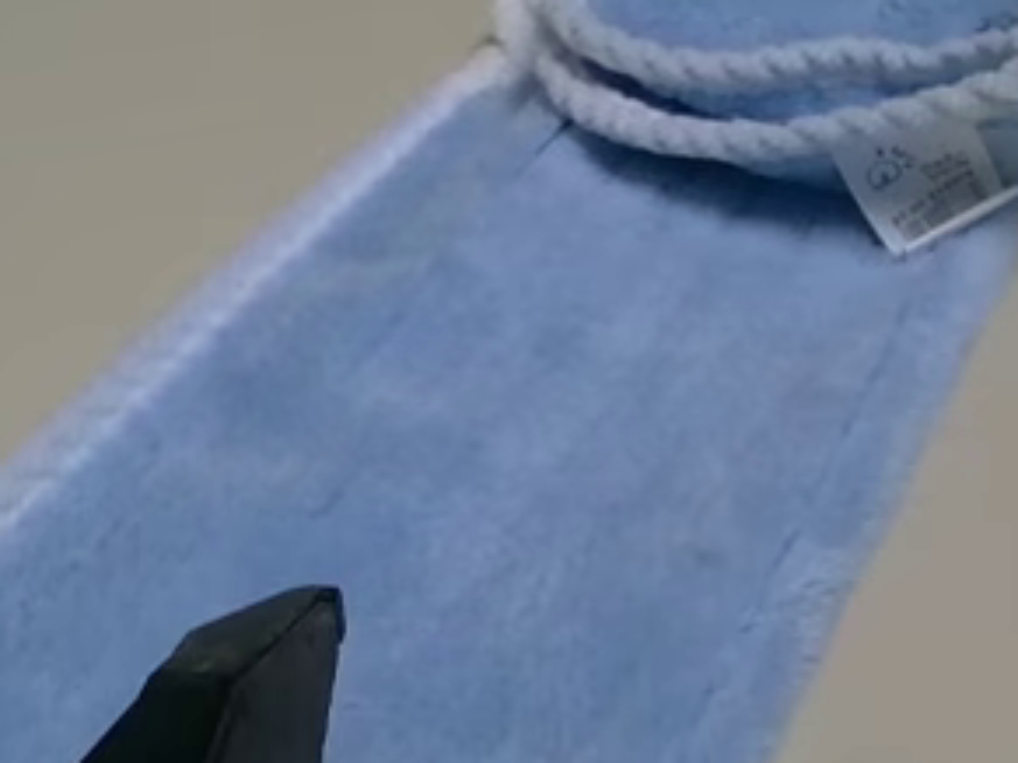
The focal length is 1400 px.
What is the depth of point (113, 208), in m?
0.23
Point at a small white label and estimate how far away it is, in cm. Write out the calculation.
Location: (925, 183)
Endpoints: (861, 206), (980, 147)
Apparent size = sqrt((980 - 861)**2 + (206 - 147)**2) = 133 px
Real size ~ 2.1 cm
Distance = focal length * real size / apparent size = 1400 * 2.1 / 133 = 22.1 cm
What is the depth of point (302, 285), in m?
0.21
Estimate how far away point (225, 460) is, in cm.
18.9
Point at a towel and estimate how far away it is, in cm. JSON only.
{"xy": [582, 379], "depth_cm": 20.3}
